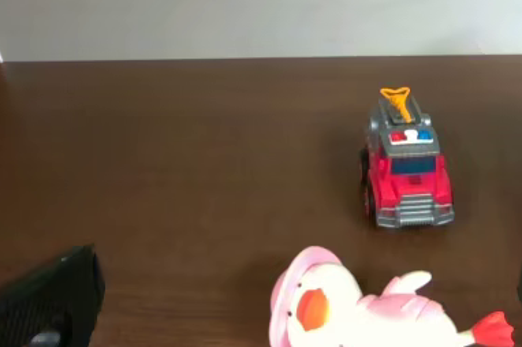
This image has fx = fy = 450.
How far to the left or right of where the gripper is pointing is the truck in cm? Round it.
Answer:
right: 7
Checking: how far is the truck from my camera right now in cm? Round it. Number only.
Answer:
33
